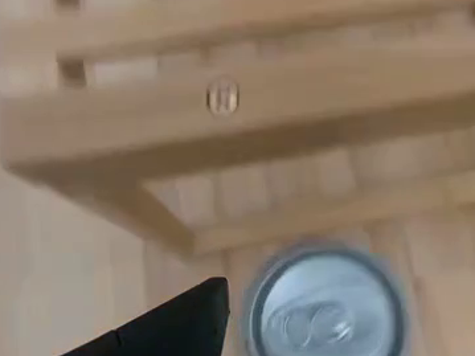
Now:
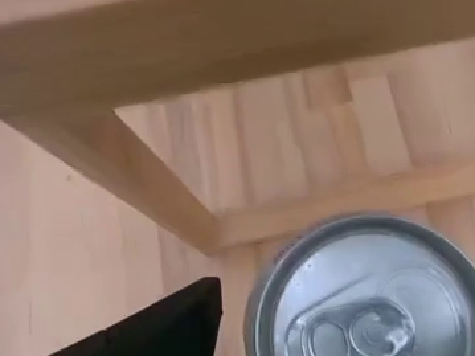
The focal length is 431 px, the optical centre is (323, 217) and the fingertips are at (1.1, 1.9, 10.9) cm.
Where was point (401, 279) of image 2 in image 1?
[346, 289]
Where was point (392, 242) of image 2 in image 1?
[341, 264]
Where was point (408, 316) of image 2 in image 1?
[349, 313]
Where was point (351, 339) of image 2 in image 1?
[311, 327]
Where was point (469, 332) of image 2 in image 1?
[388, 323]
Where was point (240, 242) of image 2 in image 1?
[211, 250]
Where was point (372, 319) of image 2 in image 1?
[326, 314]
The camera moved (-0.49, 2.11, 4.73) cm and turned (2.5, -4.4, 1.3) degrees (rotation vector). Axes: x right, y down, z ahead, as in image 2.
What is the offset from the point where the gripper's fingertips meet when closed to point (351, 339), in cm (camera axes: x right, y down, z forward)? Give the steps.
In image 1: (311, 327)
Lens distortion: small
Without the rotation = (311, 327) rotated by (-2.5, 4.4, -1.3) degrees = (347, 347)
Parallax in y = 347 - 339 = 8 px, too small to triangulate
Depth by eye ≈ 9.9 cm
Right of the camera = (x - centre x) · depth / focal length = (351 - 323) · 9.9 / 431 = 0.6 cm
Down from the camera = (y - centre y) · depth / focal length = (339 - 217) · 9.9 / 431 = 2.8 cm
Offset = (right, down, depth) - fingertips = (0.6, 2.8, 9.9) - (1.1, 1.9, 10.9) = (-0.5, 0.9, -1.0) cm
Would closing now pinch that exact spot? yes
